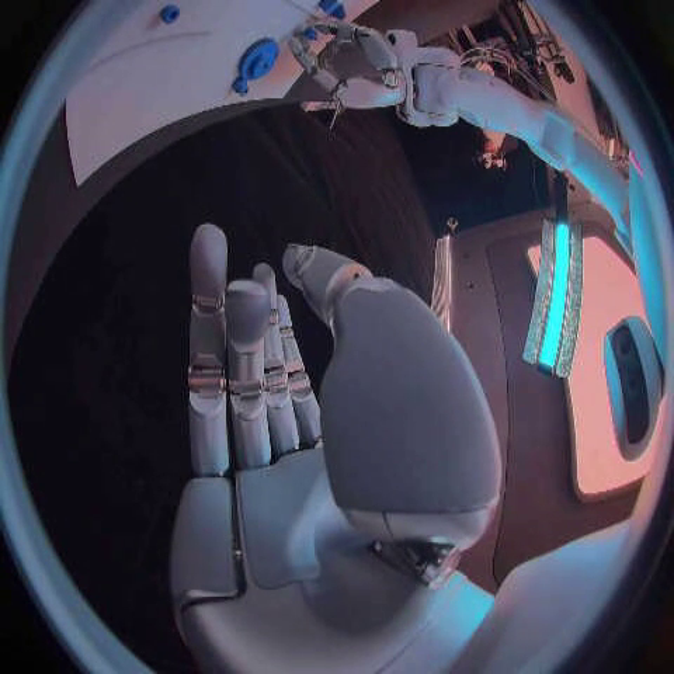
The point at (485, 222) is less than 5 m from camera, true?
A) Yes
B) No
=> A
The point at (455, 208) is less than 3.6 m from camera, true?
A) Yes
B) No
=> A
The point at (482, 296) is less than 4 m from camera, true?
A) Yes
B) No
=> A
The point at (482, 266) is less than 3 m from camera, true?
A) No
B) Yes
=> B
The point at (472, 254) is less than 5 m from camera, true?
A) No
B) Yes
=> B
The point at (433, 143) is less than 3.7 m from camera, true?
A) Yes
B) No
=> A
